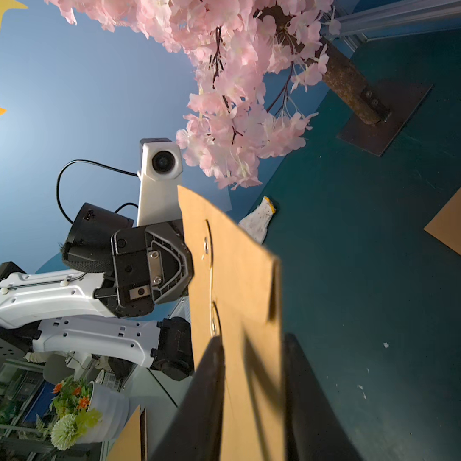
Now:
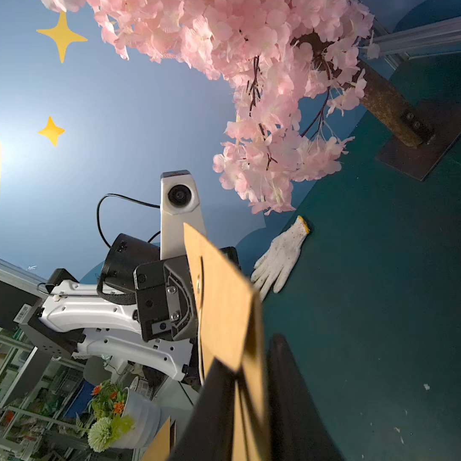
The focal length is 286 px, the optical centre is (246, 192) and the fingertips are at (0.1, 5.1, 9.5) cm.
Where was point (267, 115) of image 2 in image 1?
[232, 86]
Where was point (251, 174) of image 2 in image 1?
[216, 149]
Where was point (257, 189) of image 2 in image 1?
[222, 165]
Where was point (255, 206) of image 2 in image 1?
[221, 182]
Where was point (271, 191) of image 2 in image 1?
[237, 167]
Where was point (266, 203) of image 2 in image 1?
[232, 178]
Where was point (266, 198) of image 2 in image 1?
[232, 173]
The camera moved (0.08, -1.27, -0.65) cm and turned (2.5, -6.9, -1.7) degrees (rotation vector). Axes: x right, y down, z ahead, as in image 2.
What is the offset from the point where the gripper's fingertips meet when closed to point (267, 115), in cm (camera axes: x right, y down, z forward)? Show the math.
Match in image 1: (232, 86)
Lens distortion: small, but non-square pixels can throw off triangulation
Depth by eye ≈ 32.1 cm
Right of the camera ≈ 2.4 cm
Down from the camera ≈ -8.1 cm
Offset = (right, down, depth) - fingertips = (2.4, -8.1, 32.1) - (0.1, 5.1, 9.5) = (2.3, -13.2, 22.6) cm
Between the fingers? no
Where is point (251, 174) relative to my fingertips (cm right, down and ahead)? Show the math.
Match in image 1: (216, 149)
Lens distortion: small, but non-square pixels can throw off triangulation
Depth by eye ≈ 35.2 cm
Right of the camera ≈ 0.6 cm
Down from the camera ≈ -2.0 cm
Offset = (right, down, depth) - fingertips = (0.6, -2.0, 35.2) - (0.1, 5.1, 9.5) = (0.5, -7.1, 25.7) cm
Between the fingers? no
